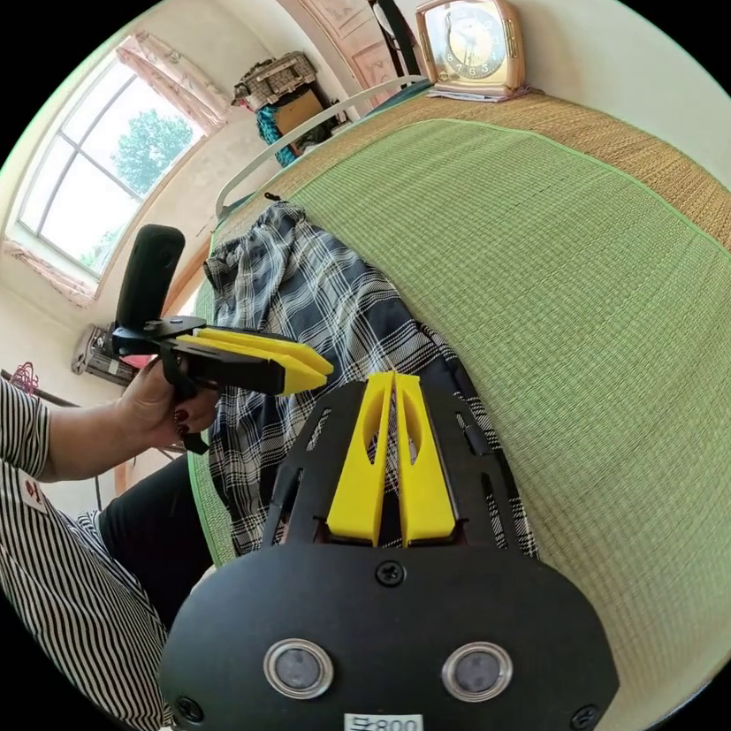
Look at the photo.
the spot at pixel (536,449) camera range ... 12.9 centimeters
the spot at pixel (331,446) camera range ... 8.0 centimeters
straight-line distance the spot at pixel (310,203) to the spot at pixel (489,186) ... 31.5 centimeters
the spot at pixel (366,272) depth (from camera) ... 24.1 centimeters
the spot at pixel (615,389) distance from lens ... 11.2 centimeters
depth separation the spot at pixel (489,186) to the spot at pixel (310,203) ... 17.5 centimeters
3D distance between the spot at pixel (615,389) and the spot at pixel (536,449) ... 7.3 centimeters
